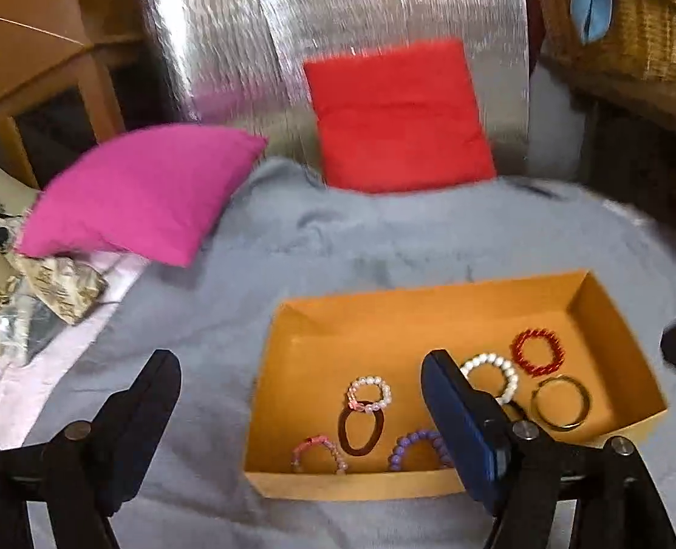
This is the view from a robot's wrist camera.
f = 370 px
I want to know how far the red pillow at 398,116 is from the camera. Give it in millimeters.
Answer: 787 mm.
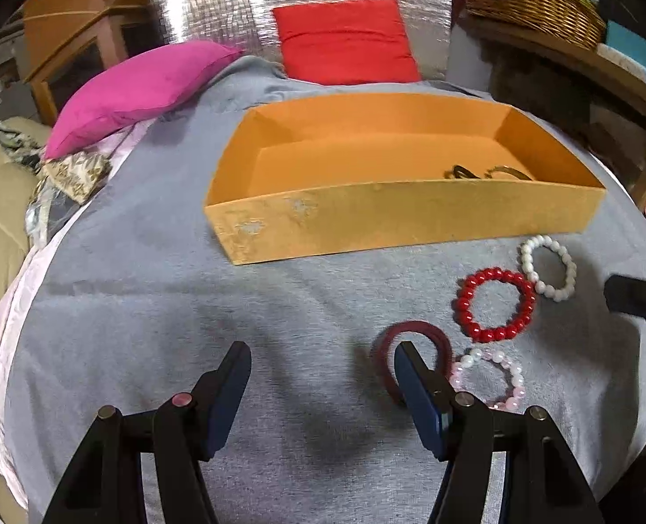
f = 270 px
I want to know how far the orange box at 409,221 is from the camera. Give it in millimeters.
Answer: 179 mm.
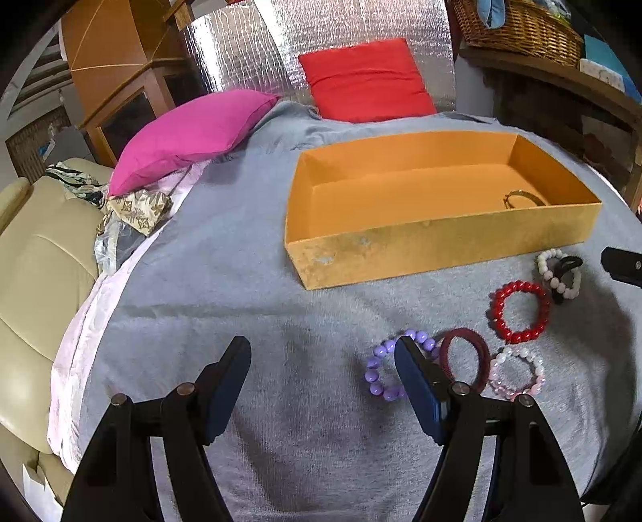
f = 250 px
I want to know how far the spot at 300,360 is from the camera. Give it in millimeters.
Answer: 184 mm.
